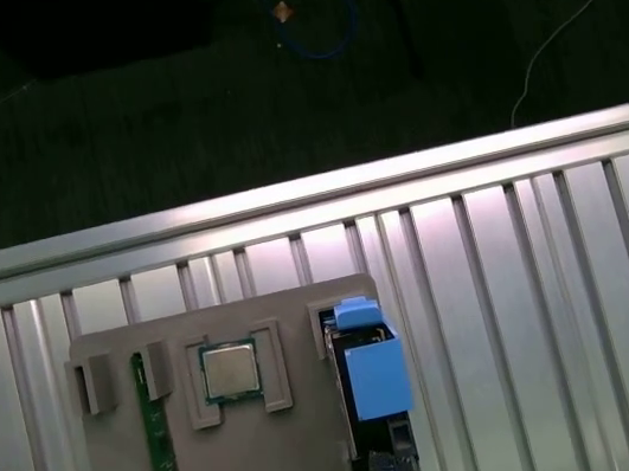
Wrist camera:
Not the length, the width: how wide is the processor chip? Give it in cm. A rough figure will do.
3 centimetres.
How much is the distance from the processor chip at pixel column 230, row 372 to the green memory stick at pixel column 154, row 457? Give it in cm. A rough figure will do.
7 centimetres.
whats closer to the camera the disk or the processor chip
The disk.
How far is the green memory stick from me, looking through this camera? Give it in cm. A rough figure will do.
28 centimetres.
